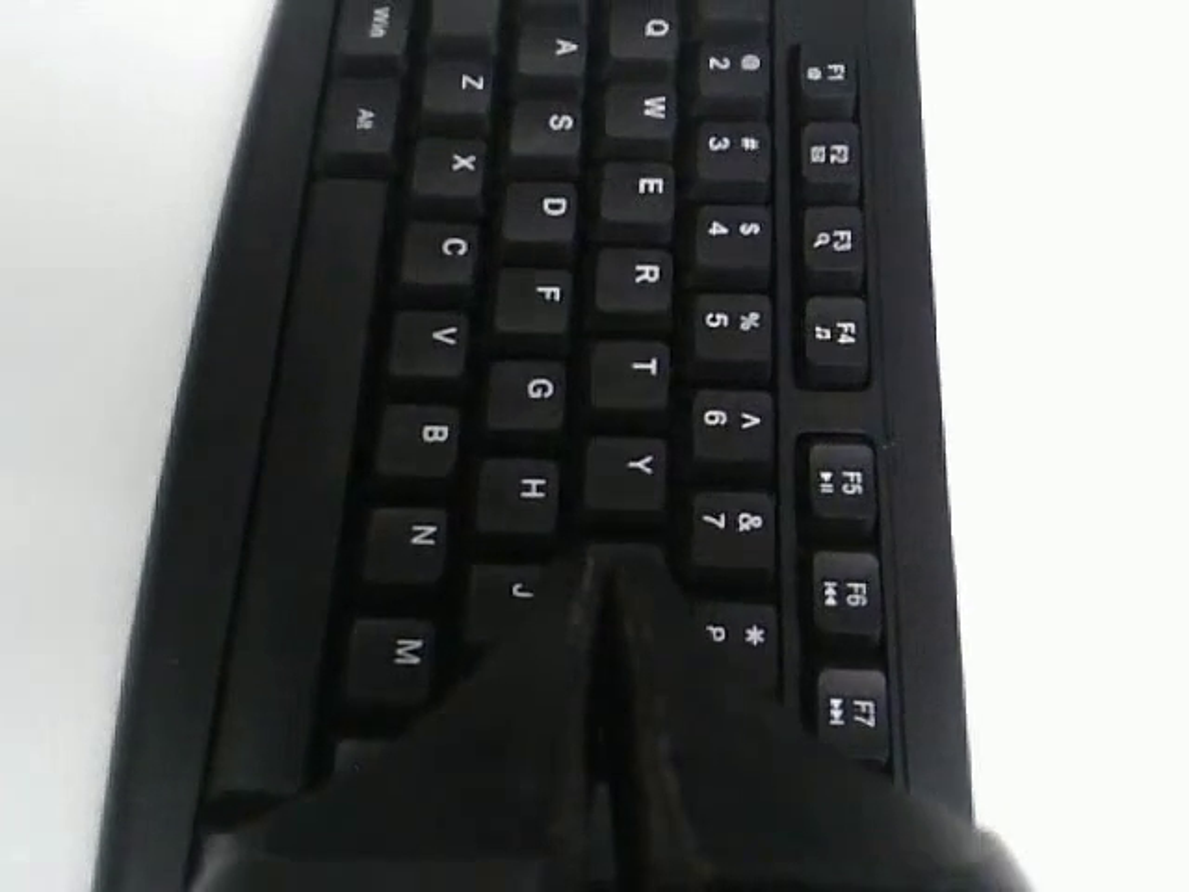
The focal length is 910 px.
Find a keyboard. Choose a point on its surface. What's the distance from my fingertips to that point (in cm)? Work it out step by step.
Where the fingertips would meet: at (605, 665), depth ≈ 12.0 cm
Keyboard: at (567, 279), depth ≈ 17.6 cm
Ahead = object depth − fingertip depth = 17.6 − 12.0 = 5.6 cm
Right of the fingertips ≈ -0.7 cm
Down from the fingertips ≈ -5.8 cm
Total distance = √(ahead² + right² + down²) = √(5.6² + (-0.7)² + (-5.8)²) = 8.1 cm
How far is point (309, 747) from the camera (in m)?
0.149
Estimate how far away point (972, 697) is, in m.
0.170
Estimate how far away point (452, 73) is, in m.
0.192
